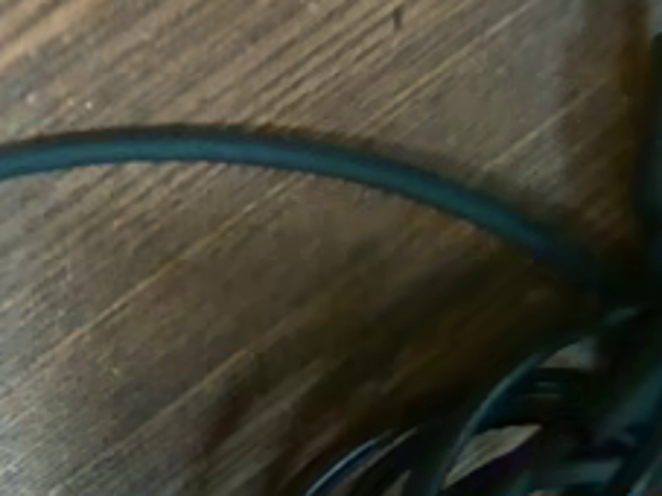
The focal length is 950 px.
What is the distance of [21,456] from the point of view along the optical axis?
0.12 metres

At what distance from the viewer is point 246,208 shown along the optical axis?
0.399ft

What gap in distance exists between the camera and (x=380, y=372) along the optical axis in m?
0.13

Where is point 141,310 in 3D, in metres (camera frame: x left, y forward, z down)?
(0.024, 0.119, 0.008)

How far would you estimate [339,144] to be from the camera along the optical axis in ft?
0.41

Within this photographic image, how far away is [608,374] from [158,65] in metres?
0.07

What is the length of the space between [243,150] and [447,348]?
3.9cm

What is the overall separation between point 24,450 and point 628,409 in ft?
0.25

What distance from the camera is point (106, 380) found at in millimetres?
119

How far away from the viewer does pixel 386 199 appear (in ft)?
0.42

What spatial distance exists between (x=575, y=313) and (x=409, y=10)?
0.05m

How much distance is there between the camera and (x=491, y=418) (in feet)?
0.41

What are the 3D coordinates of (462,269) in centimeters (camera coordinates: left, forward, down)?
(-1.7, 13.1, 0.3)

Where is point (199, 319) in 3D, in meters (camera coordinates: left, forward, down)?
(0.017, 0.121, 0.009)

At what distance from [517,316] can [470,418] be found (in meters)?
0.02

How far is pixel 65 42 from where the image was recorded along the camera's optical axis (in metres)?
0.11

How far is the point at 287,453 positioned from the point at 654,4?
79mm

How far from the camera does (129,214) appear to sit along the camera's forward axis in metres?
0.12
